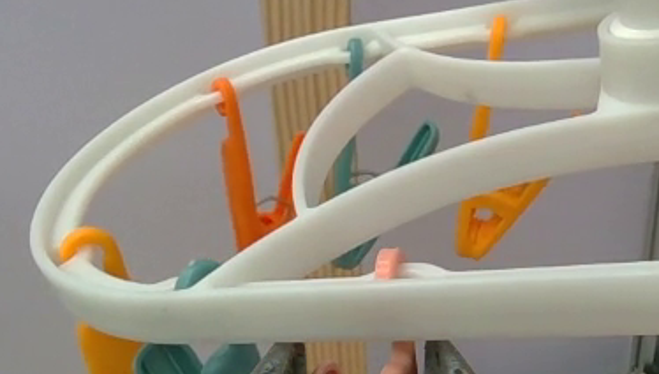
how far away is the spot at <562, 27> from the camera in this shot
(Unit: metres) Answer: 0.197 m
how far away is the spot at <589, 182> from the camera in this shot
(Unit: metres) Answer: 0.661 m
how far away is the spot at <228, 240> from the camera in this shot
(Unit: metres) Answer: 0.639 m
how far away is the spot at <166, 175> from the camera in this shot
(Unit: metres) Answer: 0.603 m
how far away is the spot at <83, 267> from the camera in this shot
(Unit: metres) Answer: 0.159 m
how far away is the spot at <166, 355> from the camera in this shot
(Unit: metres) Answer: 0.168 m
